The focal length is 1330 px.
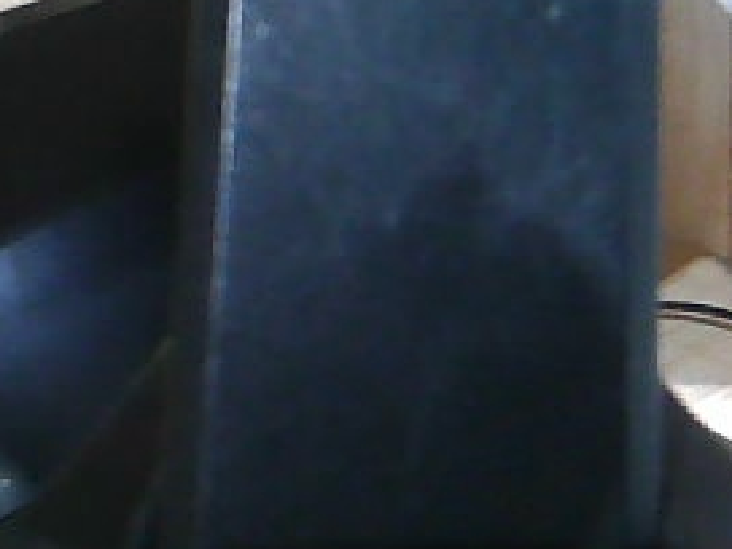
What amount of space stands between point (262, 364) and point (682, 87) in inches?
27.78

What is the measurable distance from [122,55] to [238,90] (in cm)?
54.9

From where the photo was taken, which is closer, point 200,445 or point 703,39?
point 200,445

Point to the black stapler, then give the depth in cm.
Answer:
[426,41], 8.8 cm

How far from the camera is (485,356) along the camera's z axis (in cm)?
8.8

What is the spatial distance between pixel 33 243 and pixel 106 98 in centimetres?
7.4

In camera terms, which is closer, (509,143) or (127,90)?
(509,143)

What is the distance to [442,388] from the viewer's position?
87 mm

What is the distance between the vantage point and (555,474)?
8.7 cm

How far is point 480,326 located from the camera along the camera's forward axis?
0.088 metres

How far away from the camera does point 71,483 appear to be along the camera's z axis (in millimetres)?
91

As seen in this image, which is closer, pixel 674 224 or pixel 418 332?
pixel 418 332

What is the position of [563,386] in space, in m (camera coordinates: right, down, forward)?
(0.013, 0.007, 0.088)

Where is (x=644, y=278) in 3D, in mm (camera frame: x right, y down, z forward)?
(19, 0, 89)

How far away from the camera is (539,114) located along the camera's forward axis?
8.9 centimetres

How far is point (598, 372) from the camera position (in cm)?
8.8

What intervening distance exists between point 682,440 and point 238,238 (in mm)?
34

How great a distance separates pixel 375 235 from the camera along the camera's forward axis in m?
0.088
